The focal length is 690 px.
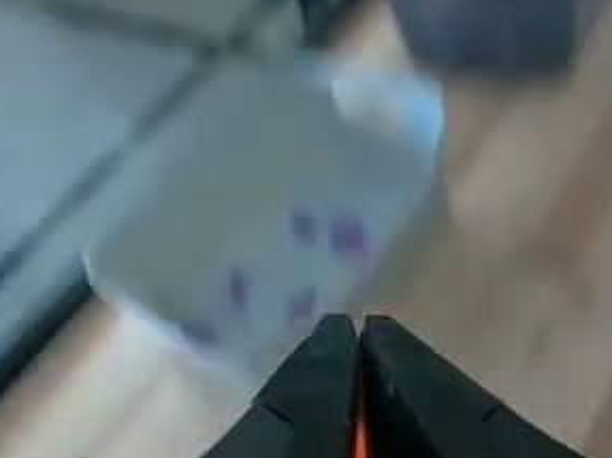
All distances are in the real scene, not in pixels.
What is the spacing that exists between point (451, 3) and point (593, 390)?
26.1 centimetres

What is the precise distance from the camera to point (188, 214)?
436mm

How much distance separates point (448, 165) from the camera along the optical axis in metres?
0.463

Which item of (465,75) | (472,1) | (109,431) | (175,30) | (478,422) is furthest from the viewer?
(175,30)

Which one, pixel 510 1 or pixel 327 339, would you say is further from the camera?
pixel 510 1

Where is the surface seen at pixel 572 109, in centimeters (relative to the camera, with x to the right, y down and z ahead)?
(17.8, -8.0, 46.2)

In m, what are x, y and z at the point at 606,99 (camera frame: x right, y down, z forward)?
(0.199, -0.086, 0.458)

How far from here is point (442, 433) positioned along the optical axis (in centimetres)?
6.8

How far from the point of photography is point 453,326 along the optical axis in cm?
38.5

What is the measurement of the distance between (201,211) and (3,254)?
1777 millimetres

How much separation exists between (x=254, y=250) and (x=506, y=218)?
0.162 meters

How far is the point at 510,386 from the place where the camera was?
0.353m

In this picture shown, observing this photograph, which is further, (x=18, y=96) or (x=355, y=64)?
(x=18, y=96)

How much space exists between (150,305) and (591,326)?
0.837ft

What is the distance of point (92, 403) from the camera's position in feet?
1.405

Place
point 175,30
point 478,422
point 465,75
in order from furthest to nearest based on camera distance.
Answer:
point 175,30, point 465,75, point 478,422

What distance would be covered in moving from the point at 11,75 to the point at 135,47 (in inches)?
22.66

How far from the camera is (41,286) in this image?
6.113 feet

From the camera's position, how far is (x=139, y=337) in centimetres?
45.1

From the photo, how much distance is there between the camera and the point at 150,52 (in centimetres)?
251.9

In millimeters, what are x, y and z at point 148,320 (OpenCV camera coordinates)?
(-82, 48, 358)

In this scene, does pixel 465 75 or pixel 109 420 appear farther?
pixel 465 75

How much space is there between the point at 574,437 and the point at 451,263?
12.4 cm
